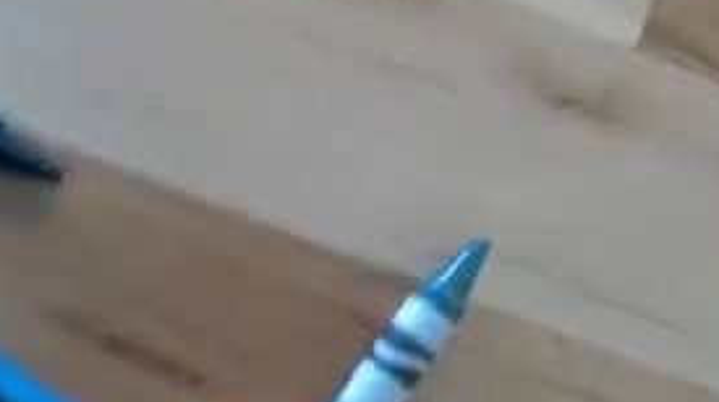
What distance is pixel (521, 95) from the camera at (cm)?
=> Roughly 13.3 centimetres.
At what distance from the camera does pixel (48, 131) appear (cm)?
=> It's 11.9 centimetres away.
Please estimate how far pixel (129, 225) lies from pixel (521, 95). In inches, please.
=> I get 2.4 inches.
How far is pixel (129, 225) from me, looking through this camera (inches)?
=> Roughly 4.8 inches.
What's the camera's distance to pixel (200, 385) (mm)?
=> Around 122 millimetres.
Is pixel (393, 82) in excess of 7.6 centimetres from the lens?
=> Yes.
